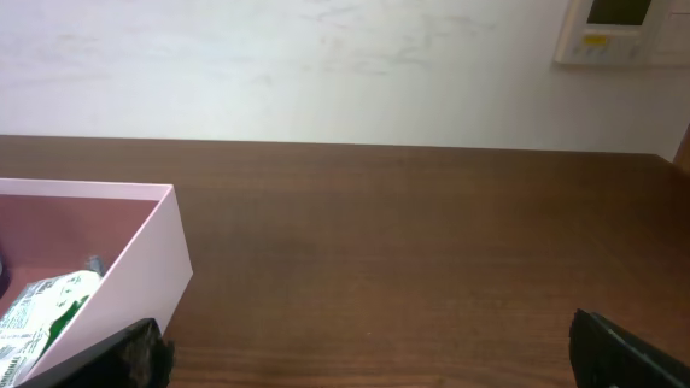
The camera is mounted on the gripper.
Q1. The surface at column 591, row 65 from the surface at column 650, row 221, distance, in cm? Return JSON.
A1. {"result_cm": 24.7}

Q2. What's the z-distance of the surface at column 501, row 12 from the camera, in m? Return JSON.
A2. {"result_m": 0.537}

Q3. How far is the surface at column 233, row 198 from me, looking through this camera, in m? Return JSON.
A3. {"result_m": 0.473}

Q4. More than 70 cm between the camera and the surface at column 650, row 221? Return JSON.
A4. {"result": false}

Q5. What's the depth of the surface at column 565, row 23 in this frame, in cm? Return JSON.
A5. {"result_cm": 53.8}

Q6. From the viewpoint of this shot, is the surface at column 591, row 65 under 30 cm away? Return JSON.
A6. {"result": false}

